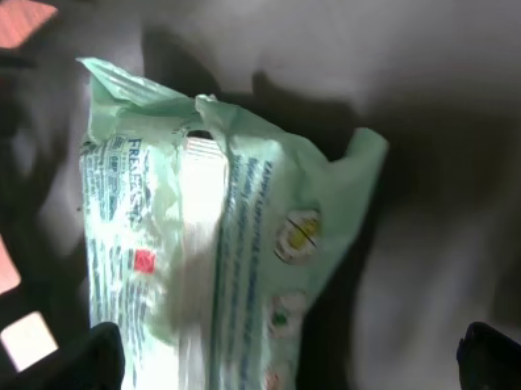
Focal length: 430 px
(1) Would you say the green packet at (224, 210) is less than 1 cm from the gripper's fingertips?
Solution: no
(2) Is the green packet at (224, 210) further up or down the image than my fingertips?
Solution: up
